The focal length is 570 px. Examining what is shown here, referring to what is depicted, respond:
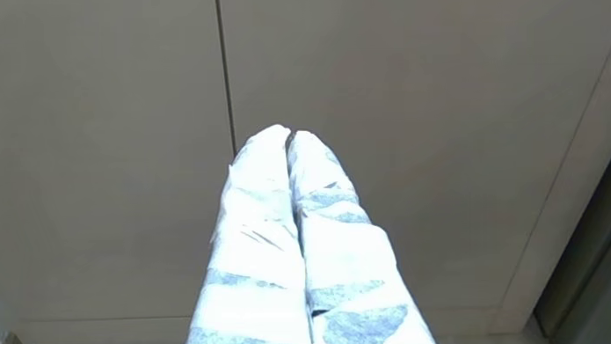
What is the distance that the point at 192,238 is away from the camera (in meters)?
0.907

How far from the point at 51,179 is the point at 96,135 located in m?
0.115

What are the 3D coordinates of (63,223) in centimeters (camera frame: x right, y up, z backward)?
(-37.9, -8.1, -85.7)

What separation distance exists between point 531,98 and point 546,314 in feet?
1.750

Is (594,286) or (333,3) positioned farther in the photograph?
(594,286)

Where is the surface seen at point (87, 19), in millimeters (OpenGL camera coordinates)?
(-245, 172, -620)

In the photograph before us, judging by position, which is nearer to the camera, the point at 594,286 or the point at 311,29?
the point at 311,29

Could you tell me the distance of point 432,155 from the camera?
817 millimetres

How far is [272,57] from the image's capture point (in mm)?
682

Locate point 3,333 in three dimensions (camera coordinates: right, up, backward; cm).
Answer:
(-59.5, -31.8, -105.8)

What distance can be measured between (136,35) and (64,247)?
42.9 centimetres

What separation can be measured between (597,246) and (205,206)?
60.9 centimetres

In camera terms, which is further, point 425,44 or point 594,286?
point 594,286

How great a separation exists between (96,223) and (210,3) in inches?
16.44

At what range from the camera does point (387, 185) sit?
33.58 inches

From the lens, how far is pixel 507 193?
0.885 metres

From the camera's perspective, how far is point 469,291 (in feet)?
3.489

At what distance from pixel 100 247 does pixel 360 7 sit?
562mm

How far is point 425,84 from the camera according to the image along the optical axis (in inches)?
28.76

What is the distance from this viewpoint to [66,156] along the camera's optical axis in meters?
0.758

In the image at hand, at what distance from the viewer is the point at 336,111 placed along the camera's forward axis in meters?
0.747
